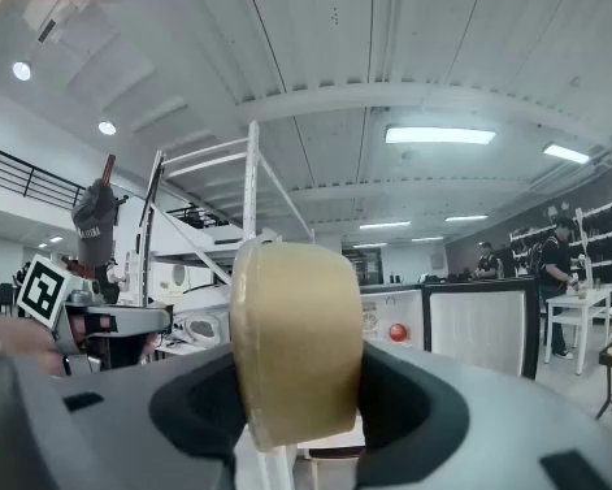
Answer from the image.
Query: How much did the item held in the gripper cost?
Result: I can't tell its price from the photo.
Query: i need the depth for the surface at 395,267
Measure in cm. Return JSON.
Result: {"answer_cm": 493.4}
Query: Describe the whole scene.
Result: A gripper holds a yellowish-tan object up close in a large white room with bright ceiling lights. Behind it are a white metal frame, a dark-edged panel and a round red object. People stand near a white table on the right, and a black-and-white square marker is on a device at the left.
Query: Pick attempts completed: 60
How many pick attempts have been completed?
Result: 60 pick attempts have been completed.
Query: Find the depth of the surface at 443,176. Measure in cm. Return JSON.
Result: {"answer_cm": 291.2}
Query: What's the distance from my viewpoint to the container seen at 295,339 in cm? Return JSON.
Result: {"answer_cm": 6.9}
Query: how far is it the container seen at 295,339 to the surface at 443,176
Measure in cm. Return JSON.
Result: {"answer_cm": 392.7}
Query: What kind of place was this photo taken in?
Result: A large indoor workshop or lab
